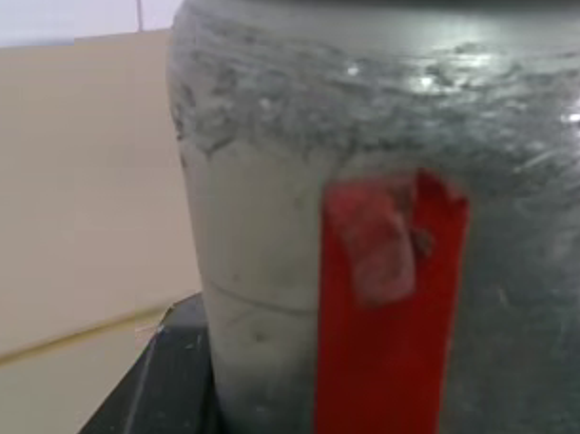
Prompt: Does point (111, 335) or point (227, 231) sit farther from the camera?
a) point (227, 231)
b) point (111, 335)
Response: b)

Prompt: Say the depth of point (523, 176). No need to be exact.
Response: 2 in

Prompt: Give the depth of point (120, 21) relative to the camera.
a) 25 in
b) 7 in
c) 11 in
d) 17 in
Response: a)

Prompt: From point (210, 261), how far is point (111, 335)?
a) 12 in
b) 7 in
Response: b)

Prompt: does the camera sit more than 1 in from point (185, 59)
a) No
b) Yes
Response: b)

